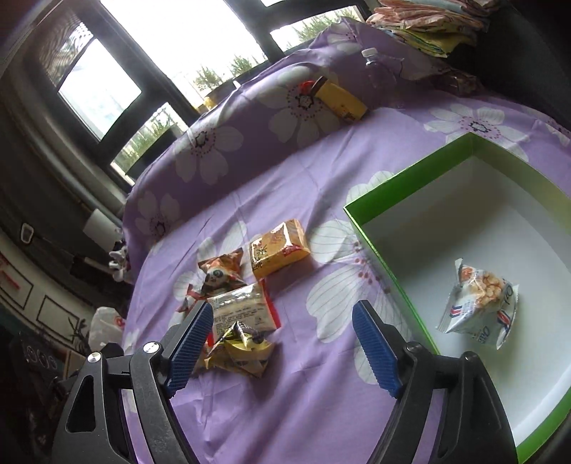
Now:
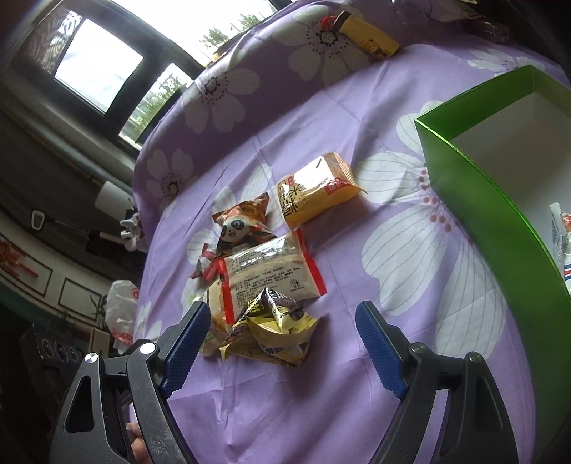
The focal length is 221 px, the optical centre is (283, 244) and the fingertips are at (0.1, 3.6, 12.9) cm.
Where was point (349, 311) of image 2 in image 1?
[296, 339]
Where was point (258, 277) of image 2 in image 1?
[232, 314]
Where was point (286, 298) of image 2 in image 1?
[251, 328]
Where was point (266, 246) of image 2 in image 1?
[238, 291]
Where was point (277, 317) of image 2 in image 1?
[244, 340]
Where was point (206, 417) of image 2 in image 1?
[188, 422]
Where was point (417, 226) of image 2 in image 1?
[347, 280]
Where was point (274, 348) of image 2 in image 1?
[241, 361]
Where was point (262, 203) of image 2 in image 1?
[237, 256]
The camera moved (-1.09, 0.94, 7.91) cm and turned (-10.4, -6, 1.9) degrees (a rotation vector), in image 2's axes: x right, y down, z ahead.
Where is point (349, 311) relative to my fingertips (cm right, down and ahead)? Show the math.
Match in image 1: (296, 339)
Lens distortion: too large to triangulate
Depth by eye ≈ 16.2 cm
Right of the camera ≈ 5.1 cm
Down from the camera ≈ 5.2 cm
Offset = (right, down, depth) - fingertips = (5.1, 5.2, 16.2) - (0.1, 3.6, 12.9) = (5.0, 1.6, 3.3) cm
Between the fingers? no
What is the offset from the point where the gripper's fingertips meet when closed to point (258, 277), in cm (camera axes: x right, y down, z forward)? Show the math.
Match in image 1: (232, 314)
Lens distortion: small
Corrected for the turn = (232, 314) rotated by (10.4, 6, -1.9) degrees = (259, 272)
Parallax in y = 272 - 277 = -5 px, too small to triangulate
Depth by eye ≈ 20.0 cm
Right of the camera = (x - centre x) * depth / focal length = (258 - 283) * 20.0 / 221 = -2.3 cm
Down from the camera = (y - centre y) * depth / focal length = (277 - 244) * 20.0 / 221 = 3.0 cm
Offset = (right, down, depth) - fingertips = (-2.3, 3.0, 20.0) - (0.1, 3.6, 12.9) = (-2.4, -0.6, 7.1) cm
Between the fingers? no
